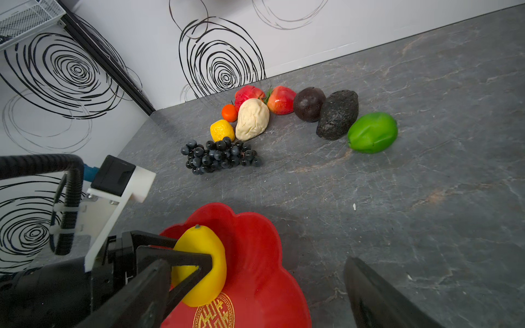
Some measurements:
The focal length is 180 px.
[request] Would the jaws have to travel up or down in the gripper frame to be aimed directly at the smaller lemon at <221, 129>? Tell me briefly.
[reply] It's down.
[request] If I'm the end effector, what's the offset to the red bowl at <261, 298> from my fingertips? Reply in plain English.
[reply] 0.4 cm right, 14.5 cm down and 6.6 cm forward from the fingertips.
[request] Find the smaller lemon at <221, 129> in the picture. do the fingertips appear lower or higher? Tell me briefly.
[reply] The fingertips are lower in the picture.
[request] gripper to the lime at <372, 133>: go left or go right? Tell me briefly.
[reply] Easy: right.
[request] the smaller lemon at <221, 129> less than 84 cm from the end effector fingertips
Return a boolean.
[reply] True
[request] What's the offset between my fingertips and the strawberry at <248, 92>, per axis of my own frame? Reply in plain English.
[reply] 2.2 cm left, 3.6 cm up and 37.5 cm forward from the fingertips.
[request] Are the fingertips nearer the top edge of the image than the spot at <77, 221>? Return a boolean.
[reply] False.
